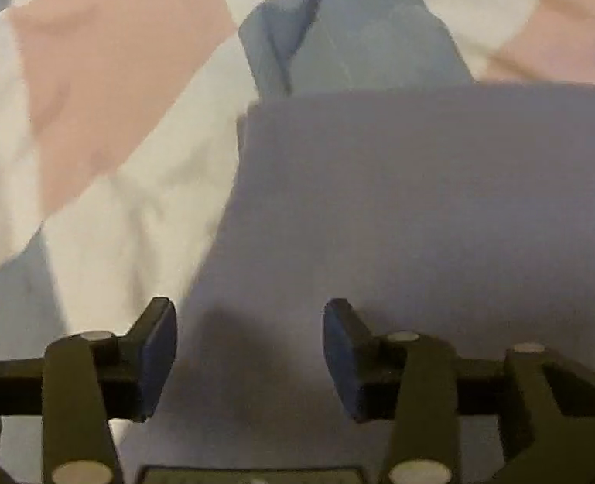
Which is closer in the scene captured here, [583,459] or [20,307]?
[583,459]

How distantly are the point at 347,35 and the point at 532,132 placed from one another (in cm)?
11.5

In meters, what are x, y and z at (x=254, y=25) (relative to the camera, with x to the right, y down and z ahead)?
(-0.020, -0.104, 0.265)

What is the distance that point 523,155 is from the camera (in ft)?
0.727

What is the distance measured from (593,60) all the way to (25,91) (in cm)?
30.5

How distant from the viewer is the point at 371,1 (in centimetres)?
29.2

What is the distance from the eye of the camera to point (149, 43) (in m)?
0.274

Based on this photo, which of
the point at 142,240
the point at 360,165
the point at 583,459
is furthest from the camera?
the point at 142,240

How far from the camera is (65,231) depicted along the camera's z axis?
0.254 m

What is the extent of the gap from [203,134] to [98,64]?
7.1 centimetres

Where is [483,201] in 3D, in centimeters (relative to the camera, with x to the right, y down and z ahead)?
(7.2, -1.4, 21.5)

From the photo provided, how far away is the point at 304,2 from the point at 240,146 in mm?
93

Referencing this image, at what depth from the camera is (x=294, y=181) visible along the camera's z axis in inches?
8.85

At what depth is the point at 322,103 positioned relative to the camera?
0.236 meters

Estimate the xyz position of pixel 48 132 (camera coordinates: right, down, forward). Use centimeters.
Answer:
(-12.7, -5.4, 27.3)

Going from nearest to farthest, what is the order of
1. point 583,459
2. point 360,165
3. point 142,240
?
1. point 583,459
2. point 360,165
3. point 142,240

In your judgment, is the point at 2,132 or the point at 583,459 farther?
the point at 2,132

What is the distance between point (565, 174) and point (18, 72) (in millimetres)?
277

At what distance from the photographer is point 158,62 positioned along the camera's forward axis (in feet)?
0.895

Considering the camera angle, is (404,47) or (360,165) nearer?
(360,165)

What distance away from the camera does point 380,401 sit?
97mm

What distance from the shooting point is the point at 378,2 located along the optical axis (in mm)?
291
